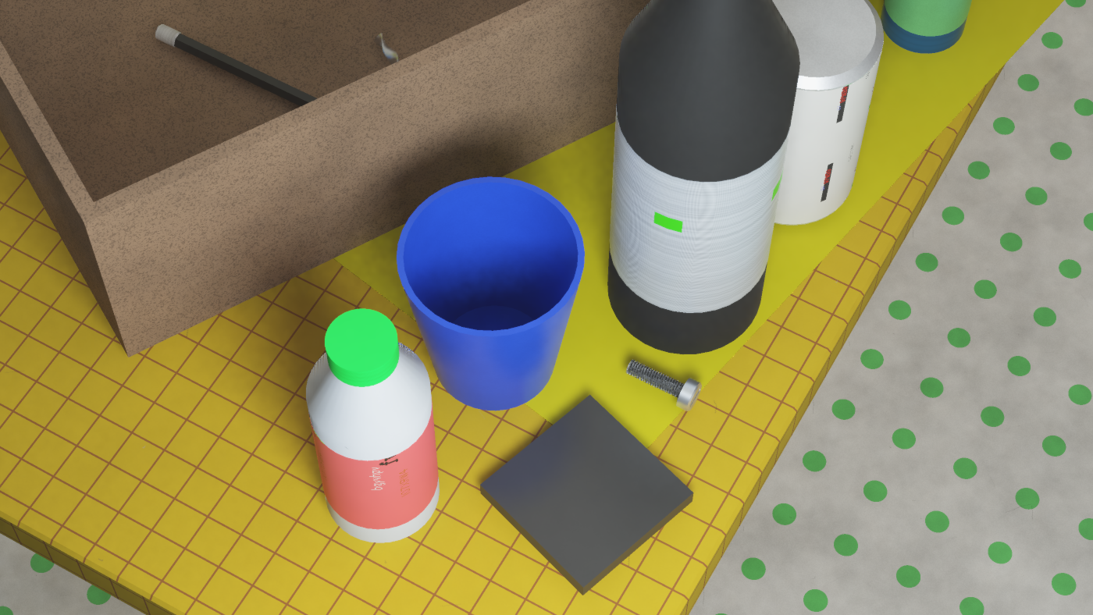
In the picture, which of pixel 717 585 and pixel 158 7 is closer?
pixel 158 7

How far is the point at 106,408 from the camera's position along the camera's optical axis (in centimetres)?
105.5

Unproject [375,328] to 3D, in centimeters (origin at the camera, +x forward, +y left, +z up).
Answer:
(91.4, 7.0, -0.9)

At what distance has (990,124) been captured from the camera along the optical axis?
79.68 inches

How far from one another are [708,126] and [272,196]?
0.23 metres

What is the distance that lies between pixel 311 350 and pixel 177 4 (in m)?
0.22

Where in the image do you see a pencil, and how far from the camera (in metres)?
(232, 65), 1.144 metres

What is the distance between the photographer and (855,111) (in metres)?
1.03

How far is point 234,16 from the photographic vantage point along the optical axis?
117.0cm

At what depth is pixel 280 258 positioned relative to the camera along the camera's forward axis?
1.07 meters

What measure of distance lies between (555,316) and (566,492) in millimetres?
93

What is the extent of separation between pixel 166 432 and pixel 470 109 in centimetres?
21.1

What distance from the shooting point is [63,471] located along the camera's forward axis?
1.04 meters

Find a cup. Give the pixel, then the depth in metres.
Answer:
(491, 284), 1.067 metres

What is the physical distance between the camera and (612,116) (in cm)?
113.5

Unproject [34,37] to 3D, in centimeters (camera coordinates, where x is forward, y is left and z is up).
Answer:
(116.3, 26.9, 14.2)

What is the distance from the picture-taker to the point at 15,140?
1086 millimetres

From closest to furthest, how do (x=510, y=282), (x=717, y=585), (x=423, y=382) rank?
(x=423, y=382)
(x=510, y=282)
(x=717, y=585)

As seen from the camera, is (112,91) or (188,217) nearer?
(188,217)
